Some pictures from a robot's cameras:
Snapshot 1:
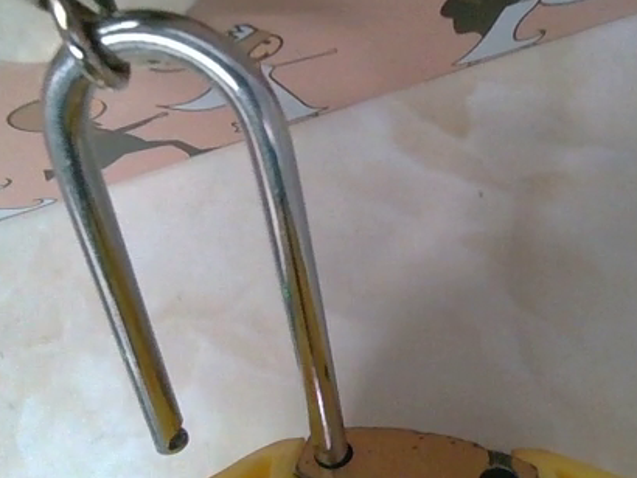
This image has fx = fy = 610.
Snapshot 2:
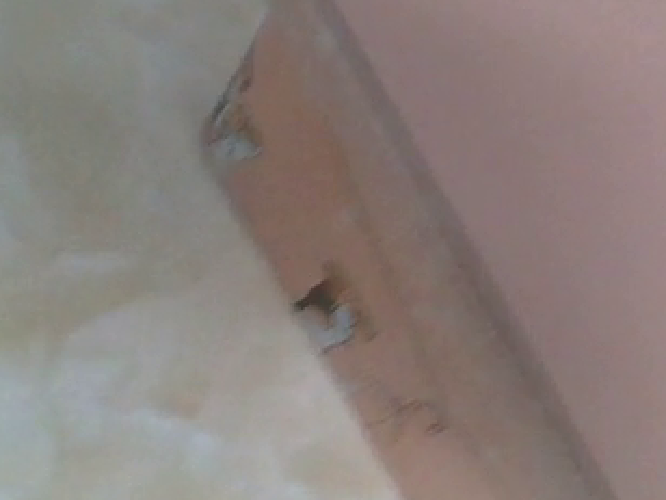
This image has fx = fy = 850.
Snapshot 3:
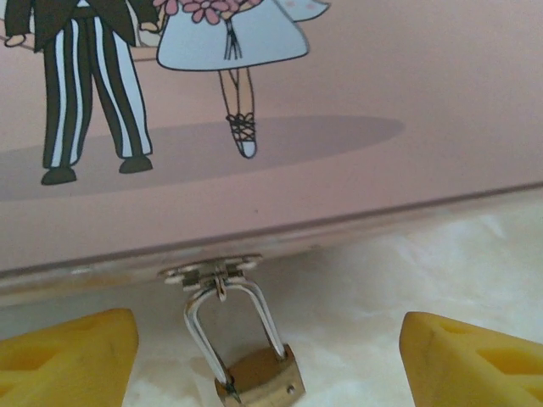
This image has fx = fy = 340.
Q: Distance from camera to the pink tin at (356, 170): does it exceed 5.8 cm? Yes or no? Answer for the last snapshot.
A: Yes.
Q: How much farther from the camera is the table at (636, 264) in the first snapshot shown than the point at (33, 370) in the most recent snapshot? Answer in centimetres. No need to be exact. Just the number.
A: 3
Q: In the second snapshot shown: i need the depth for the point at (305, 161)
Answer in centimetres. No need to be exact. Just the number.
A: 16
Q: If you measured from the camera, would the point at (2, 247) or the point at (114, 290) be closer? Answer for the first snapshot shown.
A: point at (114, 290)
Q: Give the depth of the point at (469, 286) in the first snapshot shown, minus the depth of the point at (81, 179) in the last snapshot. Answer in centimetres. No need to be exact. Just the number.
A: 3
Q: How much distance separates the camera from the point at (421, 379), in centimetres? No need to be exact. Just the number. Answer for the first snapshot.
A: 10
